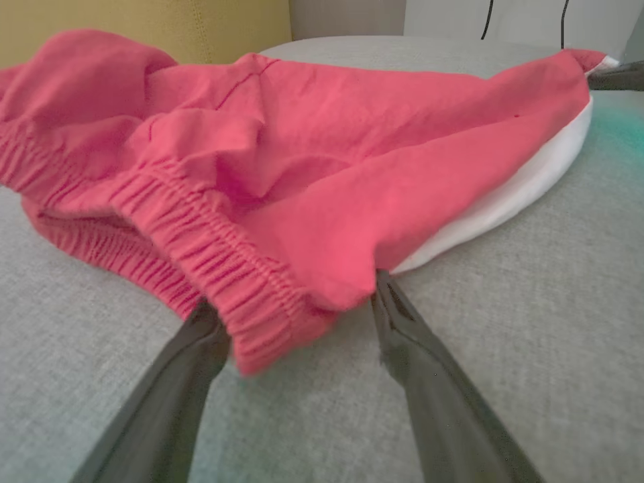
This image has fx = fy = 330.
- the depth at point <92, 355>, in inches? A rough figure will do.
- 4 inches
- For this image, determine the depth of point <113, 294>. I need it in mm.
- 124 millimeters
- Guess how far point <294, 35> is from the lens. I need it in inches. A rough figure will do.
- 26 inches
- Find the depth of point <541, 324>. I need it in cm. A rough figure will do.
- 11 centimeters
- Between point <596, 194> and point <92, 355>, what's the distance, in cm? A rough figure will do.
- 23 centimeters
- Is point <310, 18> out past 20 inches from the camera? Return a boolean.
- true
